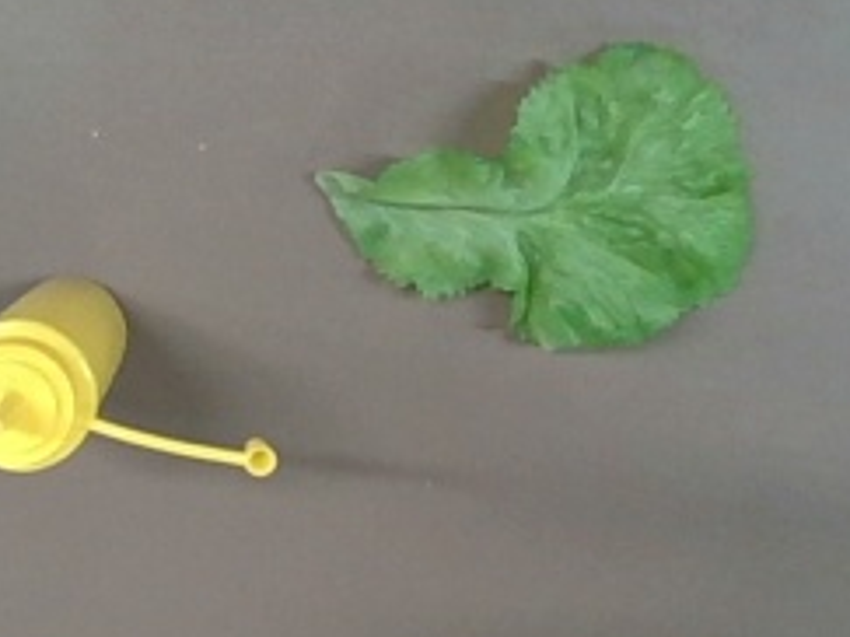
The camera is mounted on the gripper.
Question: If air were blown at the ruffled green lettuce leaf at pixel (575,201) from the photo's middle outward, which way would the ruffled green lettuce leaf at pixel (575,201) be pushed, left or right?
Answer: Right

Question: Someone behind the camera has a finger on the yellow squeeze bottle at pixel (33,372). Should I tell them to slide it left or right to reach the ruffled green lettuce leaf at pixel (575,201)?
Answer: Right

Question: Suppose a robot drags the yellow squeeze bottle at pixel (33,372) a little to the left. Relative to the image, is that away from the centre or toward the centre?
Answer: Away from the centre

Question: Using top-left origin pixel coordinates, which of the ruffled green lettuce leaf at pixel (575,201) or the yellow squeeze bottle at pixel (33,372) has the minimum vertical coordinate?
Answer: The ruffled green lettuce leaf

